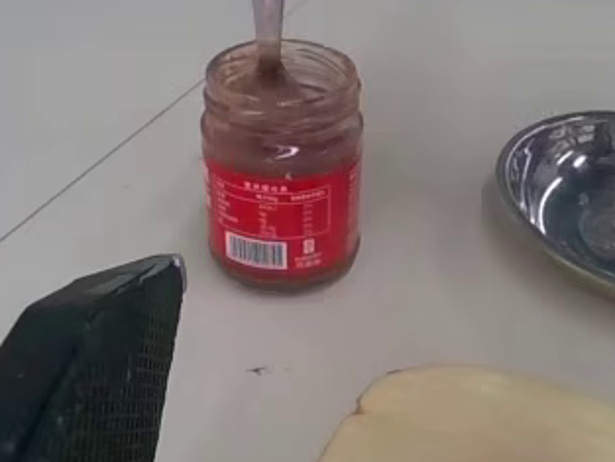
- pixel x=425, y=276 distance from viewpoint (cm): 30.0
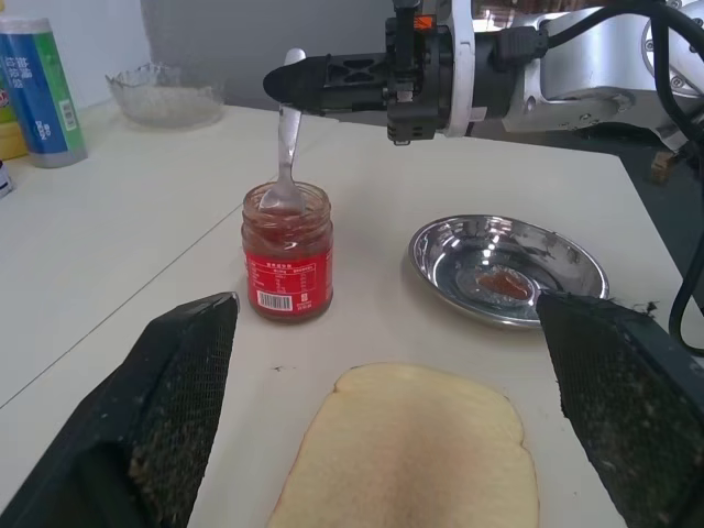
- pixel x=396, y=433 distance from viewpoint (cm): 20.7
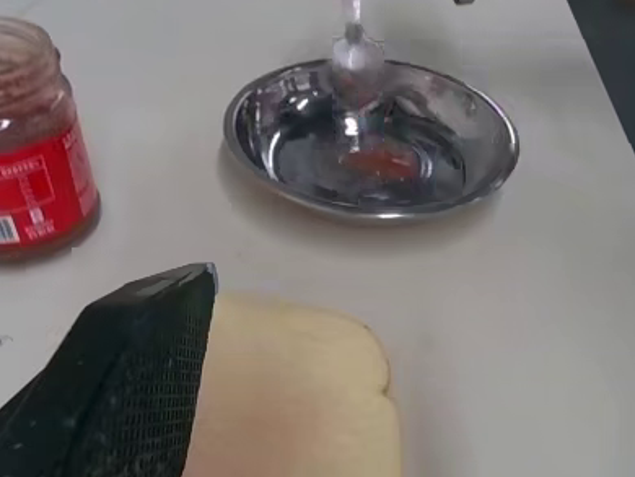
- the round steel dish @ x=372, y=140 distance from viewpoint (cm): 32.5
